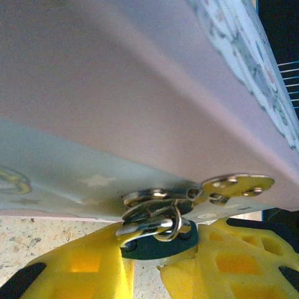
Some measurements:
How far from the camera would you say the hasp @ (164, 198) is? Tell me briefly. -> Looks like 7.1 centimeters.
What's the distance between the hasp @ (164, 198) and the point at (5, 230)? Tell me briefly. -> About 8.5 centimeters.
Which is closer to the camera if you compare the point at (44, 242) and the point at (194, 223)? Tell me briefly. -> That's the point at (194, 223).
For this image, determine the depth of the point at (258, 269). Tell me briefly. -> Close to 6.4 centimeters.
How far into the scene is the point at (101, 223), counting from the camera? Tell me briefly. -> Roughly 16.1 centimeters.
